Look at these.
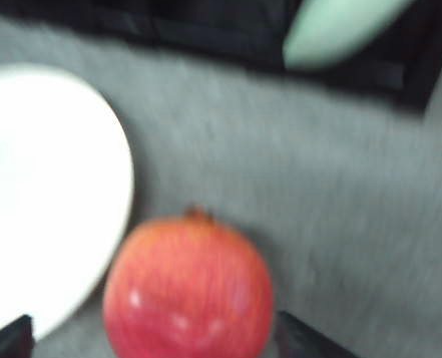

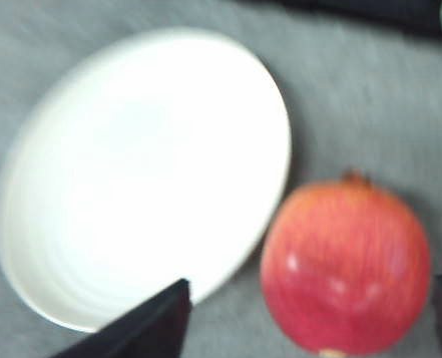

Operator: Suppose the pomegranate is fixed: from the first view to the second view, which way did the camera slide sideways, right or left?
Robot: Left.
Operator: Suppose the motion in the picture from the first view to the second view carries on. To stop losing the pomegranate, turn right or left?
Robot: Right.
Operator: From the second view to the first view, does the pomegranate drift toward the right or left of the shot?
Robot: Left.
